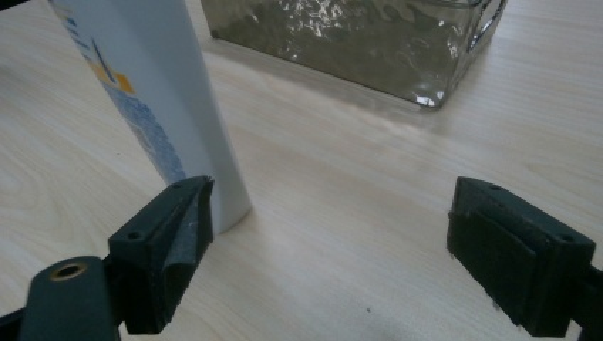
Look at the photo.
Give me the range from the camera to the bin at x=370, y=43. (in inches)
8.8 in.
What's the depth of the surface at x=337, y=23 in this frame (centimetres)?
22.9 cm.
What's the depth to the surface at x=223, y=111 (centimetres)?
25.4 cm.
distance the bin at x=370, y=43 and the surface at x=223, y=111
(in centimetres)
12.5 cm.
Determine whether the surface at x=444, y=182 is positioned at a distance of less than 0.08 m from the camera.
Nope.
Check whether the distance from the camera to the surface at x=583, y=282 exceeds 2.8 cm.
Yep.
